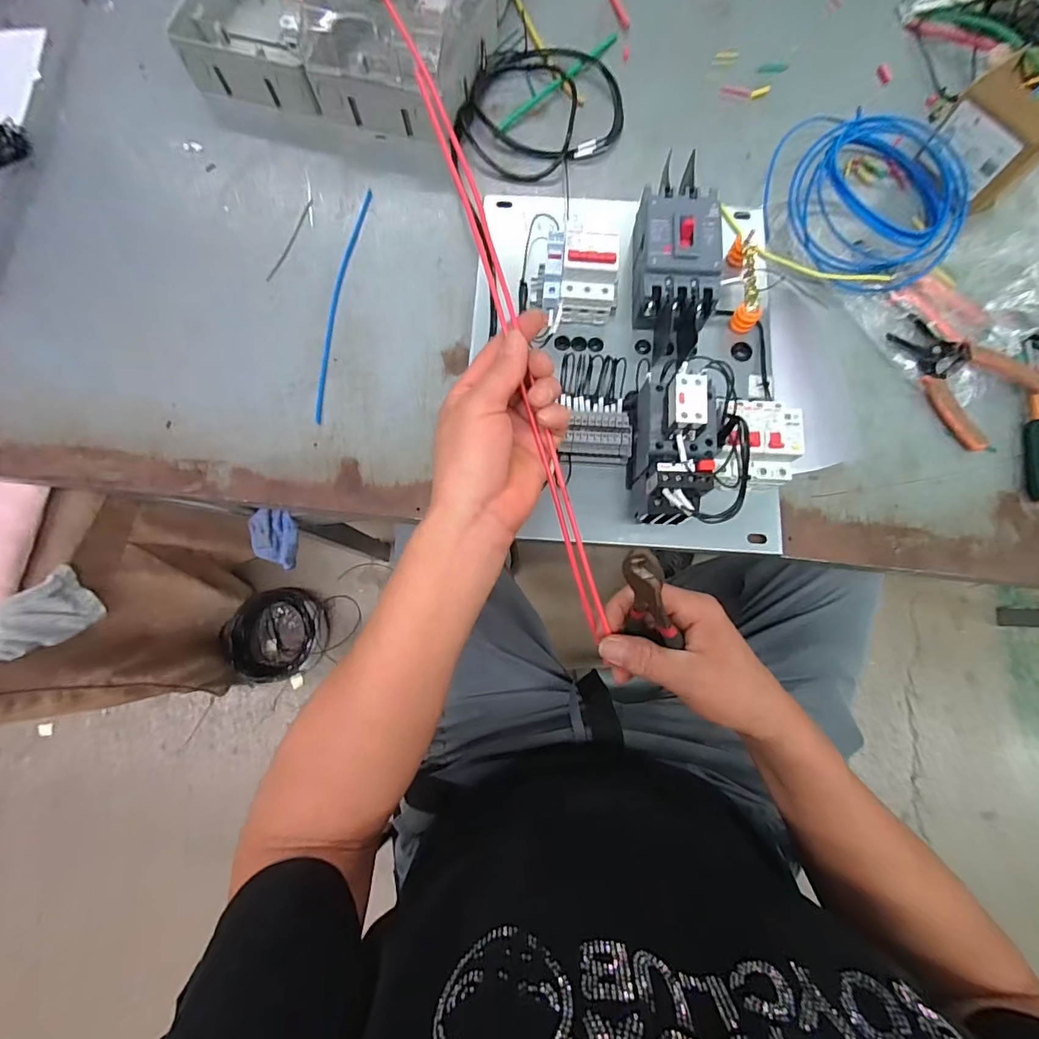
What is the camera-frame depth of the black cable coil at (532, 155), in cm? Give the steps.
Edge pixels: (454, 117), (624, 117)
Real span across the view ≈ 21.0 cm
Span in the image = 624 − 454 = 170 px
Focal length ≈ 480 px
Distance from the camera = focal length × real span ÷ span in the image = 480 × 21.0 ÷ 170 = 59.3 cm
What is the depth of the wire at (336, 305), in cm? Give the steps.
Edge pixels: (367, 188), (316, 422)
Real span across the view ≈ 27.4 cm
Span in the image = √((367 − 316)² + (422 − 188)²) = 239 px
Distance from the camera = focal length × real span ÷ span in the image = 480 × 27.4 ÷ 239 = 55.0 cm
